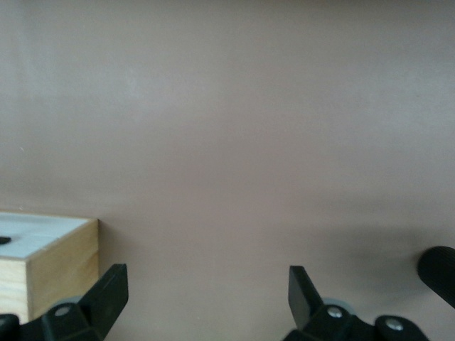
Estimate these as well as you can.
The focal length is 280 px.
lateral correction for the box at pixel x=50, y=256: Left.
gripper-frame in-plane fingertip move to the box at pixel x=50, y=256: 29 centimeters left, 12 centimeters down.
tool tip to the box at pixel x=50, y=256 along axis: 29 centimeters.
